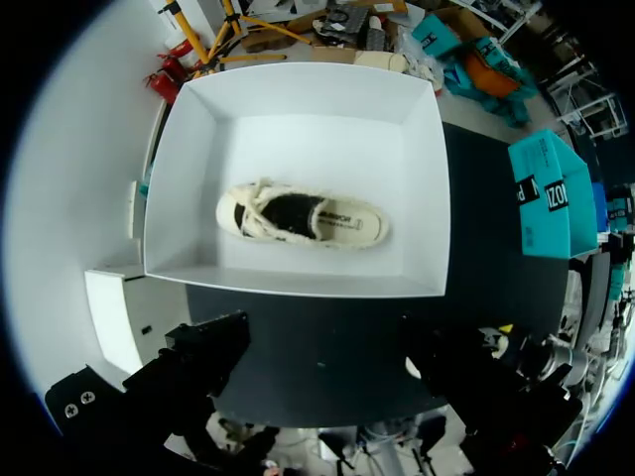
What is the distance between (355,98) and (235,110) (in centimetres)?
22.0

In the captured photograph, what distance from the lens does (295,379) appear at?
345mm

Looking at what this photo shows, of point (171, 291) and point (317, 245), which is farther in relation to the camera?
point (171, 291)

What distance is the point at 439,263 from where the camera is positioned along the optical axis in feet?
0.730

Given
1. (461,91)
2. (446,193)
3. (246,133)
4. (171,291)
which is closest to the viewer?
(446,193)

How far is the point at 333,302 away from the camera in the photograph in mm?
345

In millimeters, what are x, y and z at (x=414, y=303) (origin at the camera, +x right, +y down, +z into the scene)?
(165, 110, 347)

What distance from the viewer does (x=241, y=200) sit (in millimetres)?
272

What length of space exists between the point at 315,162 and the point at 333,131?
0.072m

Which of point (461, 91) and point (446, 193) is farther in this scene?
point (461, 91)

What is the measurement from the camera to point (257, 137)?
1.114ft

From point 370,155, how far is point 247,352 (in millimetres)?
430

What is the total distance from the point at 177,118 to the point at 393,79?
321 millimetres

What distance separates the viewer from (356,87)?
0.822 ft

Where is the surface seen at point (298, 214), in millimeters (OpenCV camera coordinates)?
(-33, -38, 271)

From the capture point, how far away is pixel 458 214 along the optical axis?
348 mm

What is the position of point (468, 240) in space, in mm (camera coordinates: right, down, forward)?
(291, -6, 348)

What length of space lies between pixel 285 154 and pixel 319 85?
136mm

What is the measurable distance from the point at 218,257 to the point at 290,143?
0.787ft

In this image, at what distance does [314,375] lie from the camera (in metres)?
0.346

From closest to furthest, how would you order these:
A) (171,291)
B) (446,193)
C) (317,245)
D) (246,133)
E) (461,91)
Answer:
(446,193)
(317,245)
(246,133)
(171,291)
(461,91)

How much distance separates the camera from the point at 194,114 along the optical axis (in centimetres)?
25.5

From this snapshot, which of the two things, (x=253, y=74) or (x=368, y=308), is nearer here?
(x=253, y=74)
